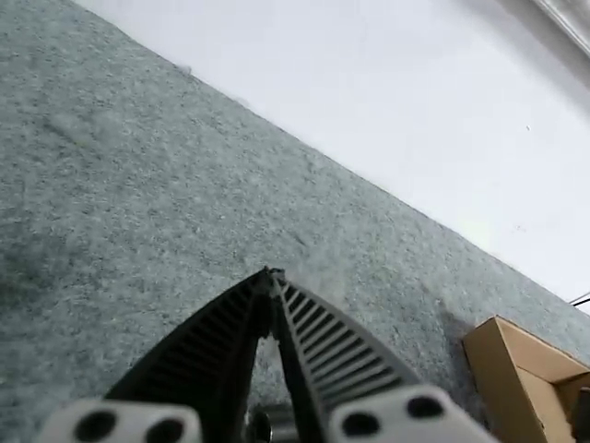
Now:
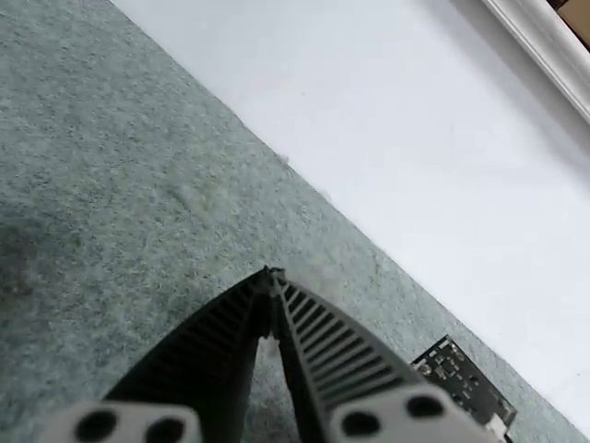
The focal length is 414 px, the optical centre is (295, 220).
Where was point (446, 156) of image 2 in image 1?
[357, 30]
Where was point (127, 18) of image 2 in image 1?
out of view
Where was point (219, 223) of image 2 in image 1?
[117, 151]
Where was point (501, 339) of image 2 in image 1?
[444, 210]
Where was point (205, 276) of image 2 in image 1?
[108, 209]
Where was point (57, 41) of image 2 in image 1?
out of view
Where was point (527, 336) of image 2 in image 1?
[468, 201]
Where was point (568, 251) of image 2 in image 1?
[493, 108]
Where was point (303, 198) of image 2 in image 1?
[216, 109]
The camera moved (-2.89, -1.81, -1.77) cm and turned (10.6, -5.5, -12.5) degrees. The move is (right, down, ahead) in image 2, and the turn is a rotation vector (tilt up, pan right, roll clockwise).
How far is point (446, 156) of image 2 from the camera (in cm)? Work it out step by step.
In image 1: (357, 30)
Lens distortion: small
With the camera's turn undone = (357, 30) rotated by (-10.6, 5.5, 12.5) degrees = (423, 134)
Shift in x = 423 - 446 = -23 px
Pixels from centre = 423 - 295 = 128 px
Depth = (focal length * move right - pixels from centre * move ahead) / shift = (414 * (-2.89) - 128 * (-1.77)) / (-23) = (-1196.46 - (-226.56)) / (-23) = -969.9 / (-23) = 42.2 cm
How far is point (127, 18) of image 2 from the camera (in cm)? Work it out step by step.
In image 1: out of view, so can't triangulate
Estimated depth ≈ 42.0 cm
